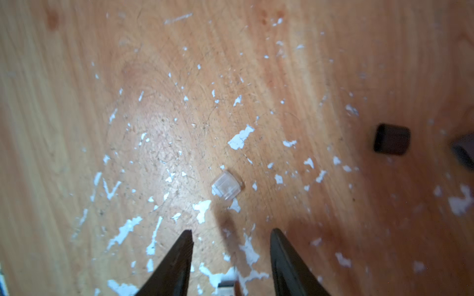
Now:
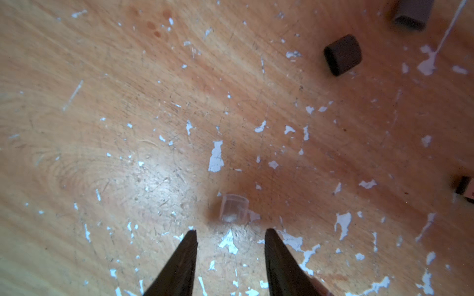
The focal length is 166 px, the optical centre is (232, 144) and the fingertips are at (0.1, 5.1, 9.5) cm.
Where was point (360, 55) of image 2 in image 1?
[405, 150]
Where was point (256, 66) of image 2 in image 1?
[318, 96]
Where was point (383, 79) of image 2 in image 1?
[412, 185]
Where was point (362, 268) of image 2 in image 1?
out of view
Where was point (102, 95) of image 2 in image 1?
[197, 33]
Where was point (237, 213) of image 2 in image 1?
[224, 192]
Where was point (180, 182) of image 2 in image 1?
[201, 134]
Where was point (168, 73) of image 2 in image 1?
[251, 52]
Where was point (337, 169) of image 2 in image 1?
[326, 225]
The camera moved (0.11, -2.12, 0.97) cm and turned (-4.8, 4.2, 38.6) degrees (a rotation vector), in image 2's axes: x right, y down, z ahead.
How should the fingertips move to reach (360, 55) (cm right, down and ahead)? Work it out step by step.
In image 1: (405, 150)
Lens distortion: small, but non-square pixels can throw off triangulation
Depth ~ 9.4 cm
Right of the camera ~ 7.3 cm
Down from the camera ~ -4.7 cm
Offset = (right, down, depth) - fingertips = (7.3, -4.7, 9.4) - (0.1, 5.1, 9.5) = (7.2, -9.8, -0.1) cm
Is that point where the fingertips would close? no
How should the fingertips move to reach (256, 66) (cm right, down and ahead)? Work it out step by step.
In image 1: (318, 96)
Lens distortion: small
With the camera's turn undone = (318, 96) rotated by (4.8, -4.2, -38.6) degrees = (254, 42)
Disparity in y = 42 - 66 = -24 px
Pixels from centre = 42 - 144 = -102 px
Depth = (focal length * move down - pixels from centre * move ahead) / disparity = (166 * (-2.12) - (-102) * 0.97) / (-24) = (-351.92 - (-98.94)) / (-24) = -252.98 / (-24) = 10.5 cm
Right of the camera ~ 1.5 cm
Down from the camera ~ -4.6 cm
Offset = (right, down, depth) - fingertips = (1.5, -4.6, 10.5) - (0.1, 5.1, 9.5) = (1.4, -9.7, 1.0) cm
Is that point where the fingertips would close? no
